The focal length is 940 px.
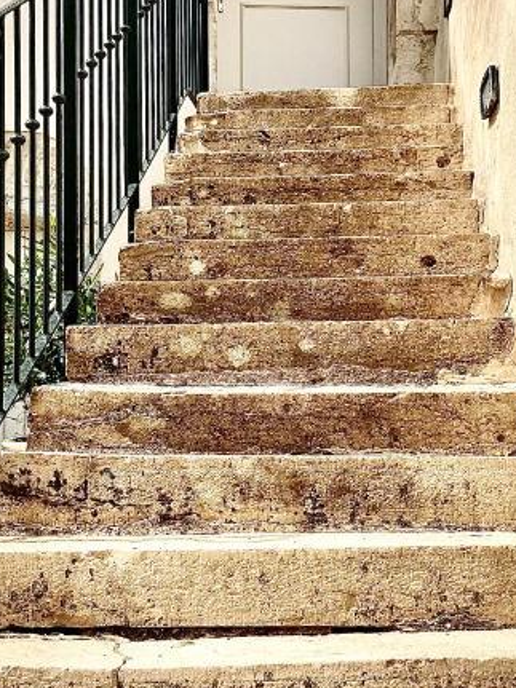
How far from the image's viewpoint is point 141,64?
3.41 metres

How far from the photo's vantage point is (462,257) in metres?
2.75

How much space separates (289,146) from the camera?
349cm

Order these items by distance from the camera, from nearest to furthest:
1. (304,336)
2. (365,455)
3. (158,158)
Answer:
1. (365,455)
2. (304,336)
3. (158,158)

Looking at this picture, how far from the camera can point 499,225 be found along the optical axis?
2630 mm

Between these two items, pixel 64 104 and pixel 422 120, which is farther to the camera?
pixel 422 120

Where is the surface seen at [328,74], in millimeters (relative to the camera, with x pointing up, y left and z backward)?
(1654, -430, -5714)

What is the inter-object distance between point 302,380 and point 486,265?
739mm

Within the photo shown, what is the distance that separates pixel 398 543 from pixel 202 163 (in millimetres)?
1990

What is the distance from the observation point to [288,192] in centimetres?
314

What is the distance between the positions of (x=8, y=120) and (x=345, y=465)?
147 inches

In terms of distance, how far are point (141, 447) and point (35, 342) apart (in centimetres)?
39

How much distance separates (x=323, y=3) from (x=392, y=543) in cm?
469

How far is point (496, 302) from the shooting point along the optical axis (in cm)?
251

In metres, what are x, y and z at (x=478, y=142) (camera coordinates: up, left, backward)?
(0.65, -0.71, -3.00)

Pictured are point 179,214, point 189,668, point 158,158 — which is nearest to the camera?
point 189,668

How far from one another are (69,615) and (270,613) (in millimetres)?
354

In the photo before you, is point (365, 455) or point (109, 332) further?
point (109, 332)

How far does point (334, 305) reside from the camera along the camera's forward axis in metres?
2.57

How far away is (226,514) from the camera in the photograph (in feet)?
6.25

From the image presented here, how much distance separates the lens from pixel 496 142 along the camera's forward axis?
268cm

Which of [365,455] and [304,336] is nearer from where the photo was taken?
[365,455]

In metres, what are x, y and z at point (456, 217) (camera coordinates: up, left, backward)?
(0.40, -0.62, -2.95)
